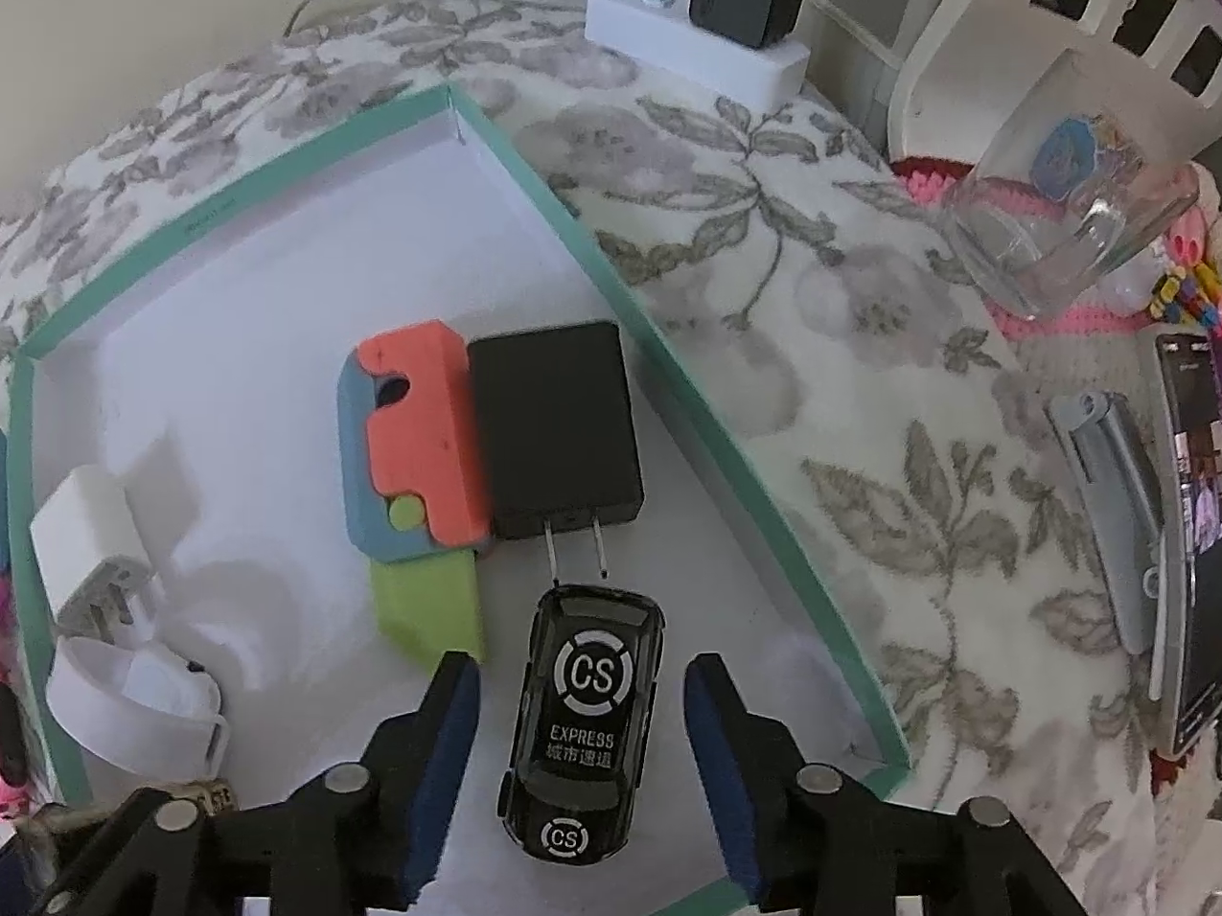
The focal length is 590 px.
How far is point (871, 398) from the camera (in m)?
0.182
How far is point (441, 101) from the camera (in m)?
0.202
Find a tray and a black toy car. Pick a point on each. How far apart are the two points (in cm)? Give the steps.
Tray: at (190, 366), depth: about 19.3 cm
Black toy car: at (594, 643), depth: about 13.2 cm
Difference across the image: about 17.9 cm
Depth difference = 19.3 - 13.2 = 6.1 cm
Total distance = sqrt(difference across the image^2 + depth difference^2) = sqrt(17.9^2 + 6.1^2) = 18.9 cm
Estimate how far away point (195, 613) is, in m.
0.165
